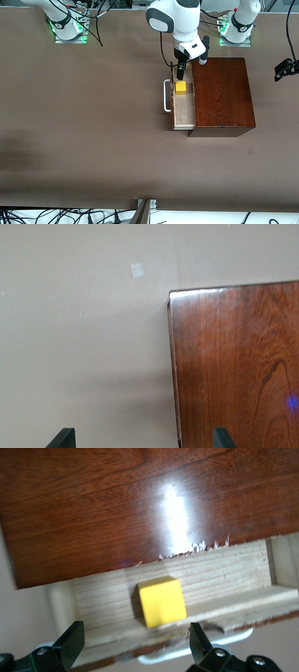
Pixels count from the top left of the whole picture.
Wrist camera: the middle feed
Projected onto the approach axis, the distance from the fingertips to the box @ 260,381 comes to 0.188 m.
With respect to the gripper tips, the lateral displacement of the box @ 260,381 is 0.162 m right.
